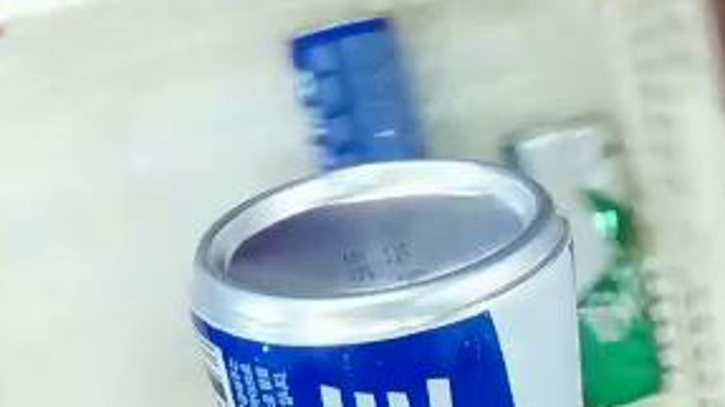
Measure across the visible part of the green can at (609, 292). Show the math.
Actual size ~ 12.7 cm
Endpoints: (555, 126), (643, 397)
Size in the image = sqrt((643 - 555)**2 + (397 - 126)**2) = 285 px
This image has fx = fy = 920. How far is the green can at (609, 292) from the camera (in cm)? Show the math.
Distance from the camera = focal length * actual size / size in the image = 920 * 12.7 / 285 = 41.0 cm
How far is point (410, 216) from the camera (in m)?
0.117
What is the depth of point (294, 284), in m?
0.104
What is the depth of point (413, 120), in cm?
41.0
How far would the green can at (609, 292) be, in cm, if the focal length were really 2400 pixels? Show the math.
Distance from the camera = focal length * actual size / size in the image = 2400 * 12.7 / 285 = 106.9 cm
